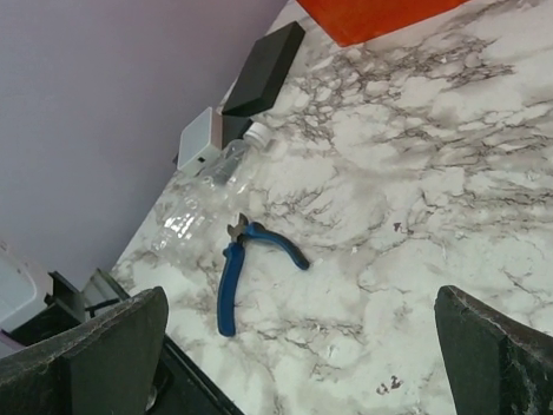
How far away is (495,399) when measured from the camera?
9.2 cm

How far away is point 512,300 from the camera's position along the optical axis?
0.288 metres

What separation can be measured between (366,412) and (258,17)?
2.569 feet

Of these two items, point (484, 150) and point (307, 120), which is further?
point (307, 120)

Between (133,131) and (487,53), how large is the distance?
591mm

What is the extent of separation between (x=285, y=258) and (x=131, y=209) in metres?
0.449

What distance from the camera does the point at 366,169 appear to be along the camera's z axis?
465 millimetres

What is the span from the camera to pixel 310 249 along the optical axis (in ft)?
1.503

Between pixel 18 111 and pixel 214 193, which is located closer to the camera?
pixel 214 193

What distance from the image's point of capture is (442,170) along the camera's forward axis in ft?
1.285

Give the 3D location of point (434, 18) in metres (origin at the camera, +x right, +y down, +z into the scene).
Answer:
(0.180, -0.215, 0.523)

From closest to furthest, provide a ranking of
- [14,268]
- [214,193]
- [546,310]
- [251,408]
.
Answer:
1. [546,310]
2. [251,408]
3. [14,268]
4. [214,193]

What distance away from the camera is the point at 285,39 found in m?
0.721

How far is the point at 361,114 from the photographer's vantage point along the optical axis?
0.522 metres

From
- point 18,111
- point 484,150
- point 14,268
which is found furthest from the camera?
point 18,111

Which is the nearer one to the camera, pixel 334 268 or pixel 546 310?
pixel 546 310

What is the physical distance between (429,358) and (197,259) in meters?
0.364

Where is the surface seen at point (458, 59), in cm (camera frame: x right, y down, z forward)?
(18.2, -14.8, 45.6)

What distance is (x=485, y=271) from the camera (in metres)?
0.312

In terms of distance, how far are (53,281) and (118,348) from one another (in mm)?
445

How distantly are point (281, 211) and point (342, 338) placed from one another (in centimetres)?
19.7

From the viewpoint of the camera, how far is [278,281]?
1.530 ft

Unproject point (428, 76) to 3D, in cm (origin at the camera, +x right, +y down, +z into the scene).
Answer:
(15.8, -13.6, 47.4)
